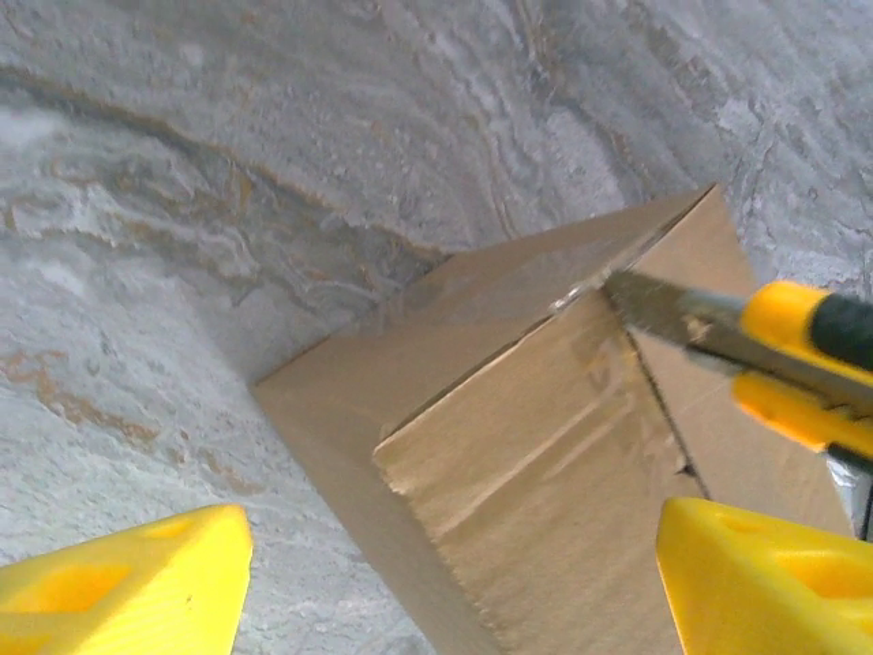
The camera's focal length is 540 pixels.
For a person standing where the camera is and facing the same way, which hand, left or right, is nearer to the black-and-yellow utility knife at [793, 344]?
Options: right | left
right
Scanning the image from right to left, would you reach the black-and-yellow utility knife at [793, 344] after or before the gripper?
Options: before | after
before
